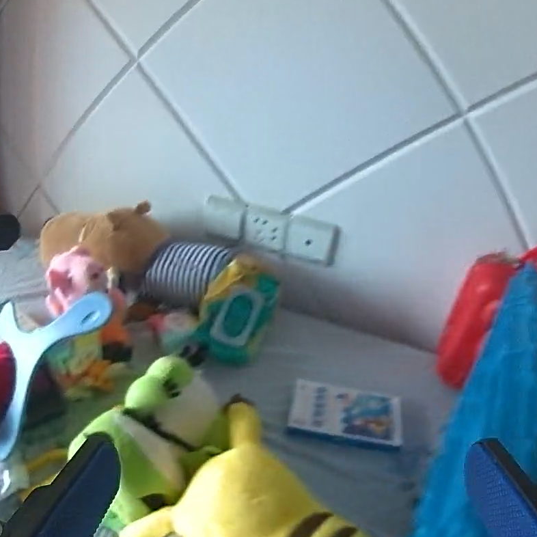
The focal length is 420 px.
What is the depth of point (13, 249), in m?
0.852
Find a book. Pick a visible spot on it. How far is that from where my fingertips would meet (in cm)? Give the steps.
Where the fingertips would meet: at (293, 432), depth: about 12.9 cm
Book: at (337, 413), depth: about 60.2 cm
Forward = object depth - fingertip depth = 60.2 - 12.9 = 47.3 cm
Right of the fingertips: about 6.8 cm
Down from the fingertips: about 10.6 cm
Distance = sqrt(forward^2 + right^2 + down^2) = sqrt(47.3^2 + 6.8^2 + 10.6^2) = 48.9 cm
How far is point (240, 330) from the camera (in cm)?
66.0
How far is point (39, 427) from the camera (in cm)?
50.0
